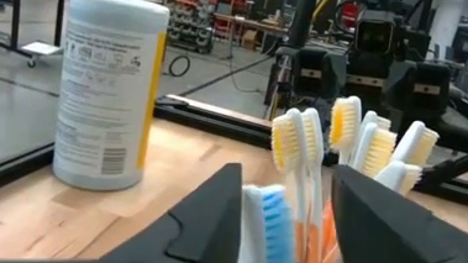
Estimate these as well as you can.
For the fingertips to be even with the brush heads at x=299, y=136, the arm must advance 8.8 centimetres.
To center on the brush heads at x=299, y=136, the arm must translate right.
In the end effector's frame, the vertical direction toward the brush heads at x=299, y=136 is down.
